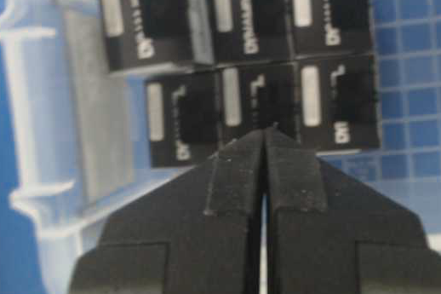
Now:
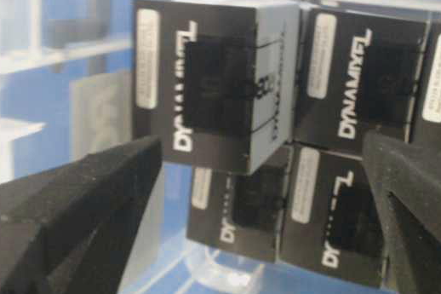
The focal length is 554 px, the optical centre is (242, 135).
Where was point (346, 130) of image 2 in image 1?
[251, 47]
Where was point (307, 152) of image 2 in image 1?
[228, 73]
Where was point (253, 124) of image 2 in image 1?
[191, 26]
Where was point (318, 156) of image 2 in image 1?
[236, 71]
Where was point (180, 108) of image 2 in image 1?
[141, 27]
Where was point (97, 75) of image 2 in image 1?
[79, 13]
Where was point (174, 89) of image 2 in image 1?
[132, 16]
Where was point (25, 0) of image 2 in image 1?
out of view
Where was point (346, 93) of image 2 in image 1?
[244, 22]
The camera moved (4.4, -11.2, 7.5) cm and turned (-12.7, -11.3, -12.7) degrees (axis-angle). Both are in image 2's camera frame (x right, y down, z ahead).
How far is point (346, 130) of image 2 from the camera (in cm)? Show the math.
In image 1: (251, 47)
Lens distortion: small
Without the rotation = (251, 47) rotated by (12.7, 11.3, 12.7) degrees = (401, -72)
Shift in y = -72 - 130 = -202 px
Pixels from centre = -72 - 135 = -207 px
Depth = (focal length * move down - pixels from centre * move ahead) / shift = (554 * (-11.2) - (-207) * 7.5) / (-202) = (-6204.8 - (-1552.5)) / (-202) = -4652.3 / (-202) = 23.0 cm
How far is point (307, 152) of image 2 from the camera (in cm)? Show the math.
In image 1: (228, 73)
Lens distortion: small
Without the rotation = (228, 73) rotated by (12.7, 11.3, 12.7) degrees = (369, -47)
Shift in y = -47 - 152 = -199 px
Pixels from centre = -47 - 135 = -182 px
Depth = (focal length * move down - pixels from centre * move ahead) / shift = (554 * (-11.2) - (-182) * 7.5) / (-199) = (-6204.8 - (-1365)) / (-199) = -4839.8 / (-199) = 24.3 cm
